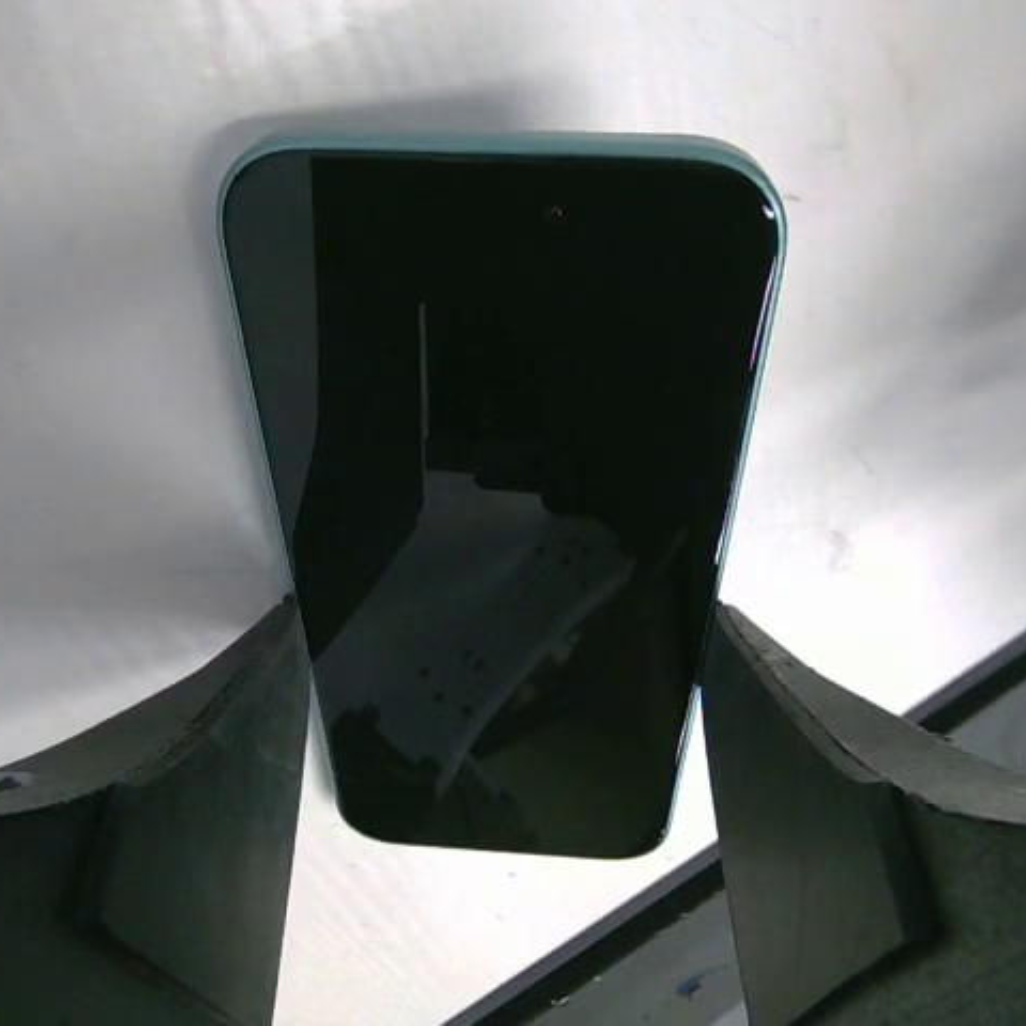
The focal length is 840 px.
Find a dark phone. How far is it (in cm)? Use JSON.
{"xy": [507, 428], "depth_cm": 11.6}
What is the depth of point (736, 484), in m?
0.124
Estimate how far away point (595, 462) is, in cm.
12.0
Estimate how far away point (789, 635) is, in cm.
24.1
